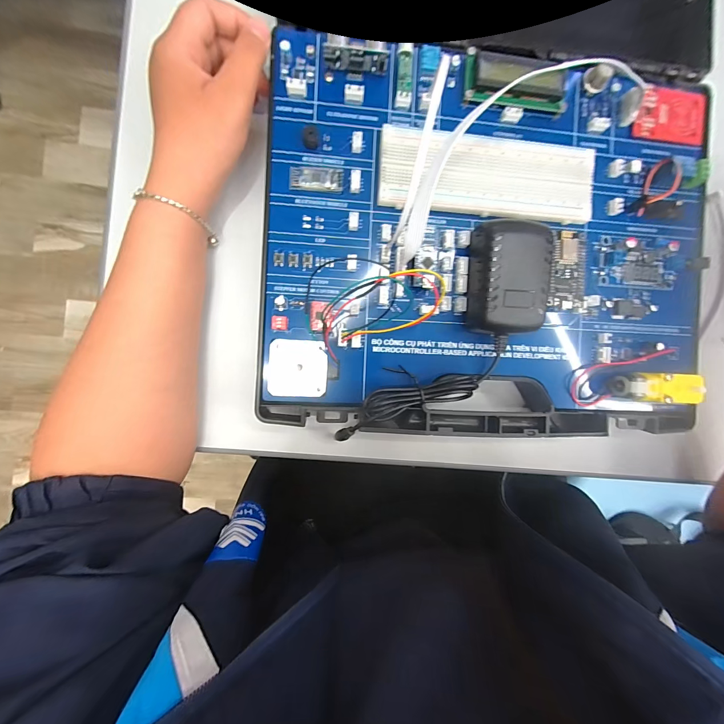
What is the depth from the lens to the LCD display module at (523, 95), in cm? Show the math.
Edge pixels: (464, 76), (564, 88)
Actual span across the line of sight ≈ 7.5 cm
Span in the image = √((564 - 464)² + (88 - 76)²) = 101 px
Focal length ≈ 320 px
Depth = focal length × actual span / span in the image = 320 × 7.5 / 101 = 23.8 cm
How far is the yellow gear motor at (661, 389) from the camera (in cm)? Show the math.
Edge pixels: (606, 387), (705, 390)
Actual span across the line of sight ≈ 7.6 cm
Span in the image = √((705 - 606)² + (390 - 387)²) = 99 px
Depth = focal length × actual span / span in the image = 320 × 7.6 / 99 = 24.6 cm
